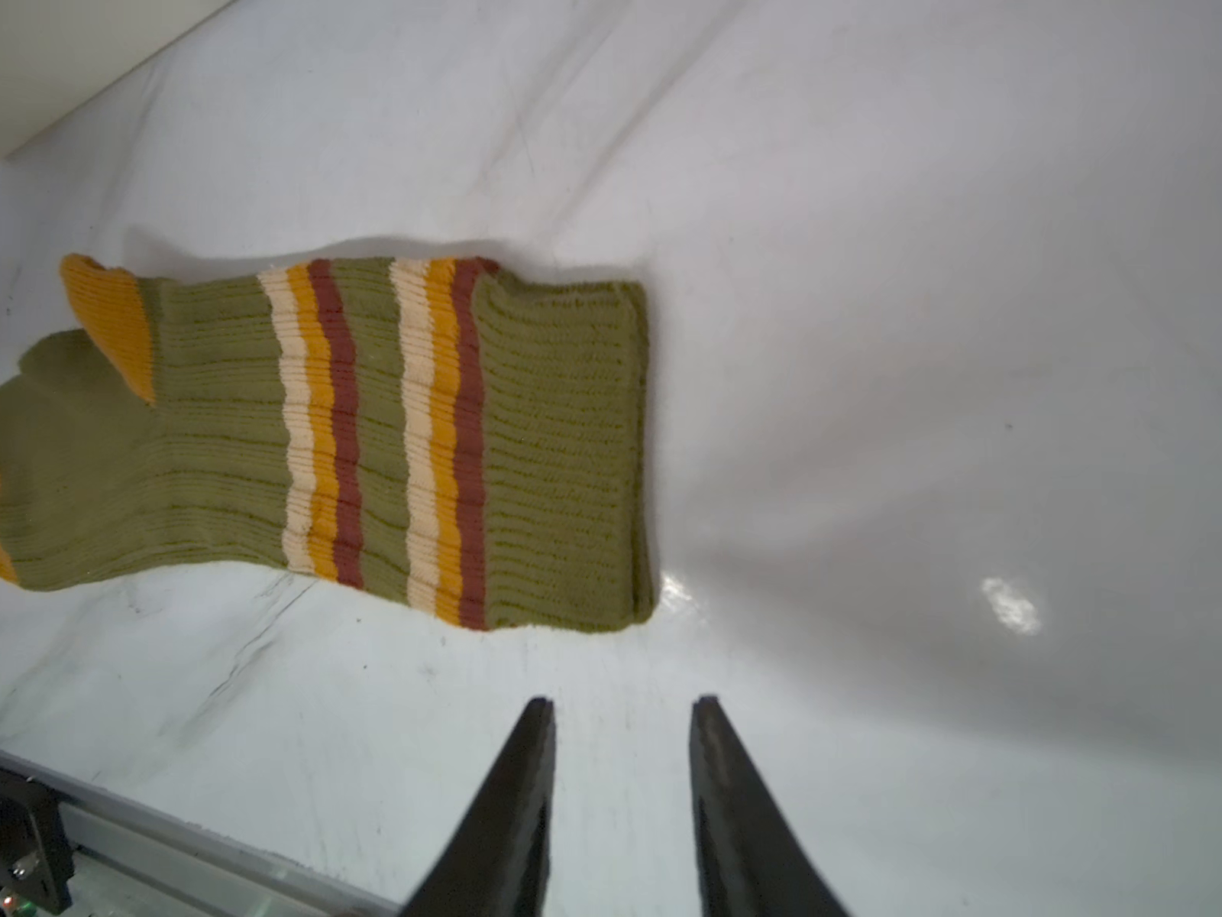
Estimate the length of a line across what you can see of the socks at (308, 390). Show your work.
Actual span ≈ 9.0 cm
Edge pixels: (305, 575), (311, 262)
Span in pixels = sqrt((311 - 305)^2 + (575 - 262)^2) = 313 px
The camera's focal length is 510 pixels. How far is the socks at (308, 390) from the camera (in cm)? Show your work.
Depth = focal length * actual span / span in pixels = 510 * 9.0 / 313 = 14.7 cm
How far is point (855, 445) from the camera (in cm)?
10.7
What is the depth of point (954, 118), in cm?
9.2
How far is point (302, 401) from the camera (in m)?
0.152
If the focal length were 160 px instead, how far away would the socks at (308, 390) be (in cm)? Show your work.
Depth = focal length * actual span / span in pixels = 160 * 9.0 / 313 = 4.6 cm
